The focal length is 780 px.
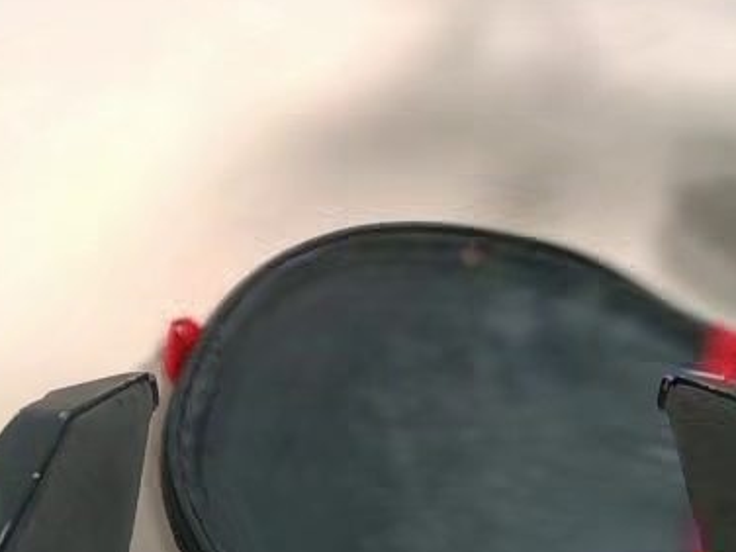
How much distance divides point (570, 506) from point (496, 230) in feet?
0.412

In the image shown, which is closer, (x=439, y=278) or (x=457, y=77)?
(x=439, y=278)

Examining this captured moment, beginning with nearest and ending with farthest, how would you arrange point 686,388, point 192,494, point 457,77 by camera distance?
1. point 686,388
2. point 192,494
3. point 457,77

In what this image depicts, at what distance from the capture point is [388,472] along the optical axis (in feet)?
0.729

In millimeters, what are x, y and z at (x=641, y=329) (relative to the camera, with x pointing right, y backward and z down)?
(95, -272, 19)

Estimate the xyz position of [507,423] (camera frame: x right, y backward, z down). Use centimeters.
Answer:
(4.3, -23.9, 4.6)

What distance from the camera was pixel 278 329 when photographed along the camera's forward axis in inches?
10.11

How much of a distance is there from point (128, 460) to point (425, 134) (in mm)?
295

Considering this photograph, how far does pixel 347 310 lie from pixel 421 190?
8.3cm

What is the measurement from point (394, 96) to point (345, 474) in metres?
0.227

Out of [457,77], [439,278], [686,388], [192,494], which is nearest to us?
[686,388]

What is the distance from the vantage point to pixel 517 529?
0.694ft

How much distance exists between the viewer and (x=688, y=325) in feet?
0.897

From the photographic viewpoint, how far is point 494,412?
0.242 m

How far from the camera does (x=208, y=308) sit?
0.872ft

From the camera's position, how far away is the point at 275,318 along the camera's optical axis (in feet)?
0.857

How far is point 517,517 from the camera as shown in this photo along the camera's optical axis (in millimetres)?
214

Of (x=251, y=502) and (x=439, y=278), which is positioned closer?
(x=251, y=502)

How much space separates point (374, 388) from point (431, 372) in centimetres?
2.1

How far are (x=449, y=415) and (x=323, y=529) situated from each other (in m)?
0.057

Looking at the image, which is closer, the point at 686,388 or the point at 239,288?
the point at 686,388

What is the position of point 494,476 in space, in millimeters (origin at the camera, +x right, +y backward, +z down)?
(37, -225, 59)

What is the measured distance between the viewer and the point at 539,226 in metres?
0.314
